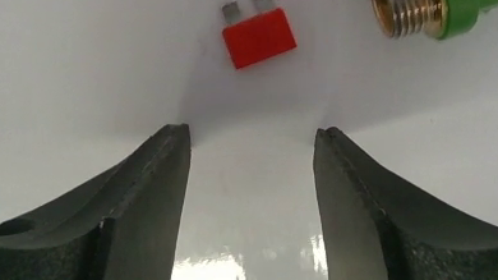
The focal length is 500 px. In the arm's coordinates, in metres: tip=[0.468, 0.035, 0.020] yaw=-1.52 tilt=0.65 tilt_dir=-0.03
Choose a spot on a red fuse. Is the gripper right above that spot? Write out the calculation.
Red fuse: pixel (261, 37)
Spot straight below the gripper: (241, 133)
Gap right in the image ≈ 0.006 m
Gap up in the image ≈ 0.029 m
Image right, in the arm's axes = (cos(yaw), sin(yaw)) = (cos(-1.52), sin(-1.52)) = (0.051, -0.999)
Image up, in the arm's axes = (-sin(yaw), cos(yaw)) = (0.999, 0.051)
Move = gap right * image right + gap up * image up = 0.006 * (0.051, -0.999) + 0.029 * (0.999, 0.051) = (0.029, -0.005) m
Goal = tip + move = (0.468, 0.035) + (0.029, -0.005) = (0.497, 0.030) m
Length of the move = sqrt(0.029^2 + (-0.005)^2) = 0.029 m
Lined up (within 0.02 m)? 0.029 >= 0.02, so no
